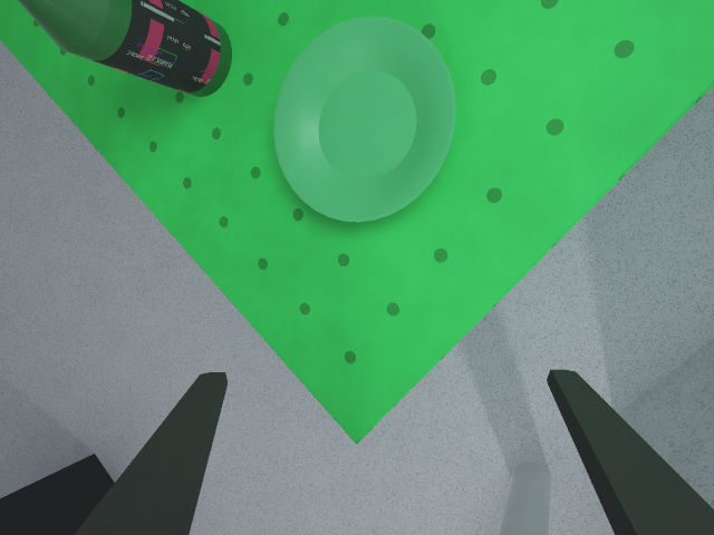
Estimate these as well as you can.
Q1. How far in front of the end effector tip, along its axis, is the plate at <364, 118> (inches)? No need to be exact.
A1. Still 11in.

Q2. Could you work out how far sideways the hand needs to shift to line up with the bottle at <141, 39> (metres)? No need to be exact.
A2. Roughly 0.16m left.

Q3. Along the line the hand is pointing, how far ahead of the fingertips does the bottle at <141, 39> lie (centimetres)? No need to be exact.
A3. It's 29cm.

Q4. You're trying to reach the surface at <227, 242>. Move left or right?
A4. Looks like left.

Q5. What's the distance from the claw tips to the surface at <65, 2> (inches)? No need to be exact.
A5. About 13in from the surface at <65, 2>.

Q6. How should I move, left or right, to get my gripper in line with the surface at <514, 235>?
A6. Right, as far as I can tell.

